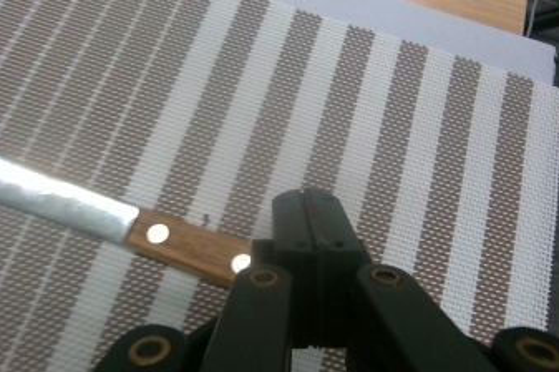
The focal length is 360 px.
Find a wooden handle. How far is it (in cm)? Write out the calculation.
Position in the image: (198, 249)
Endpoints: (134, 223), (231, 262)
Apparent size = √((231 − 134)² + (262 − 223)²) = 105 px
True size ≈ 3.2 cm
Distance = focal length × true size / apparent size = 360 × 3.2 / 105 = 11.0 cm
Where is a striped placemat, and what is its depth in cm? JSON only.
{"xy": [198, 105], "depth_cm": 13.3}
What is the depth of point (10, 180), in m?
0.120
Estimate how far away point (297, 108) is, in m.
0.136
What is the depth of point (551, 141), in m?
0.141
